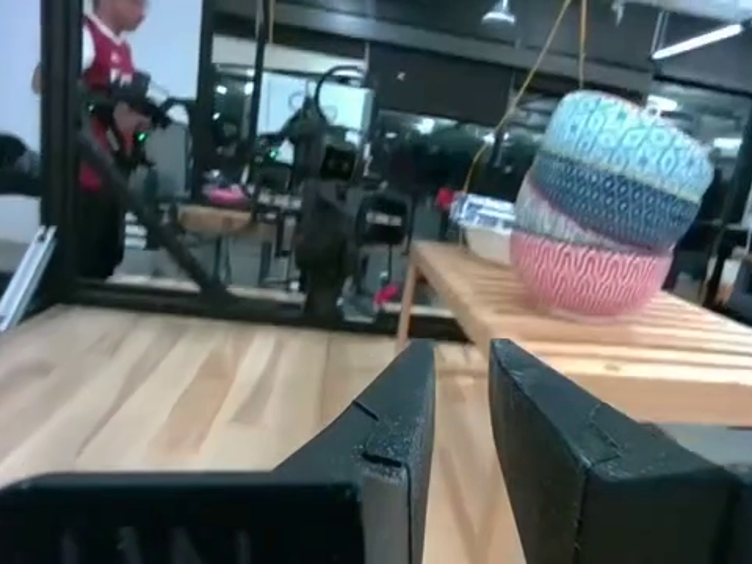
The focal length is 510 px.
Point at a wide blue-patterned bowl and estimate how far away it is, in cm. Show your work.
Location: (605, 132)
Endpoints: (553, 114), (711, 169)
Size in pixels = √((711 − 553)² + (169 − 114)²) = 167 px
Physical size ≈ 10.8 cm
Distance from the camera = focal length × physical size ÷ size in pixels = 510 × 10.8 ÷ 167 = 33.0 cm
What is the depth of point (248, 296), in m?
0.792
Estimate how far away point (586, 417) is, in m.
0.070
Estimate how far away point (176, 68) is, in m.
3.376
